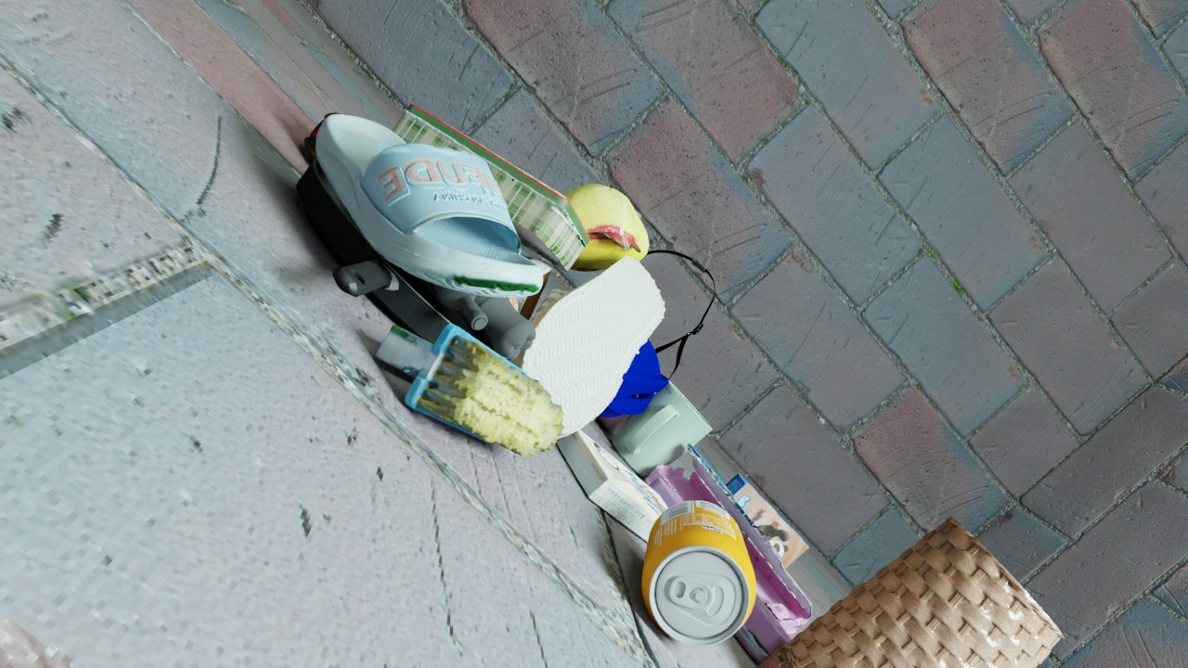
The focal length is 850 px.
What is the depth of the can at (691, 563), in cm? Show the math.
Opposite edges: (698, 499), (698, 644)
Real span across the line of sight ≈ 10.8 cm
Span in the image = 644 - 499 = 145 px
Depth = focal length * real span / span in the image = 850 * 10.8 / 145 = 63.3 cm
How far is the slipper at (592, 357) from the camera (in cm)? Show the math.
Opposite edges: (525, 373), (660, 290)
Real span across the line of sight ≈ 15.2 cm
Span in the image = sqrt((660 - 525)^2 + (373 - 290)^2) = 158 px
Depth = focal length * real span / span in the image = 850 * 15.2 / 158 = 81.8 cm
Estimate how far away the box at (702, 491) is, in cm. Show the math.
Opposite edges: (667, 466), (773, 651)
Real span across the line of sight ≈ 21.2 cm
Span in the image = sqrt((773 - 667)^2 + (651 - 466)^2) = 213 px
Depth = focal length * real span / span in the image = 850 * 21.2 / 213 = 84.6 cm
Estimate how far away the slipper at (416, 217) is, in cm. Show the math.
Opposite edges: (314, 132), (540, 288)
Real span across the line of sight ≈ 19.9 cm
Span in the image = sqrt((540 - 314)^2 + (288 - 132)^2) = 275 px
Depth = focal length * real span / span in the image = 850 * 19.9 / 275 = 61.5 cm
